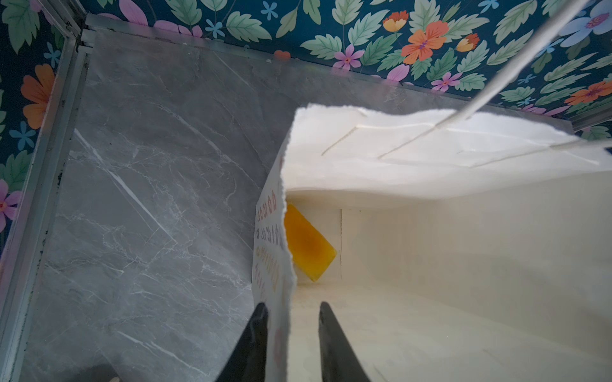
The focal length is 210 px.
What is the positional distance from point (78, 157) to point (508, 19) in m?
0.69

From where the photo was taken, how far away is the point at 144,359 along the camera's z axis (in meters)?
0.26

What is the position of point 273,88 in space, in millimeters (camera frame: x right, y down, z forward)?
(-37, -175, 384)

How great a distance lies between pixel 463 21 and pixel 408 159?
41.0 centimetres

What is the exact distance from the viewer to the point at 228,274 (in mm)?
305

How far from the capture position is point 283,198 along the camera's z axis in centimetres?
8.6

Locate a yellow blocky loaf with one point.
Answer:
(308, 244)

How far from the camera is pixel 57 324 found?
25.1cm

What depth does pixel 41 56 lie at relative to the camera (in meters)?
0.32

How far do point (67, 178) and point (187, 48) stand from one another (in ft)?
0.83

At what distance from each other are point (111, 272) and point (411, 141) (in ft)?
1.17

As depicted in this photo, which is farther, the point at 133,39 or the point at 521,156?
the point at 133,39

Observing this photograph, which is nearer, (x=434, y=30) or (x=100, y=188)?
(x=100, y=188)

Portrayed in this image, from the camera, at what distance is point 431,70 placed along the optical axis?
1.496ft

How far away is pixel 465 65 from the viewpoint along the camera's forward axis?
0.44m

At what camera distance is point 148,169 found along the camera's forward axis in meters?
0.31

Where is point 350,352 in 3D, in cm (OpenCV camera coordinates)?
(1.7, 4.6, 6.6)
